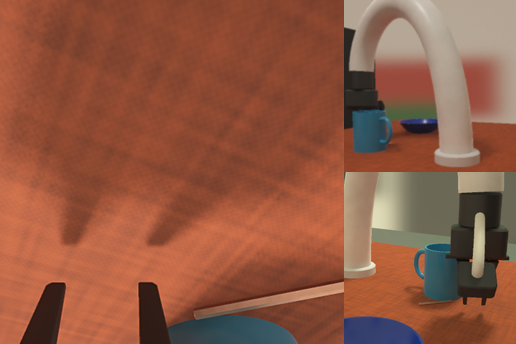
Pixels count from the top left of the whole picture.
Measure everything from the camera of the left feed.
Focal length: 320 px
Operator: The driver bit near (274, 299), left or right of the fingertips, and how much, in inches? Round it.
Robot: 3 inches right.
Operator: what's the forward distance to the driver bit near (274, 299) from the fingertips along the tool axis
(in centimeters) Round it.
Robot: 1 centimeter.
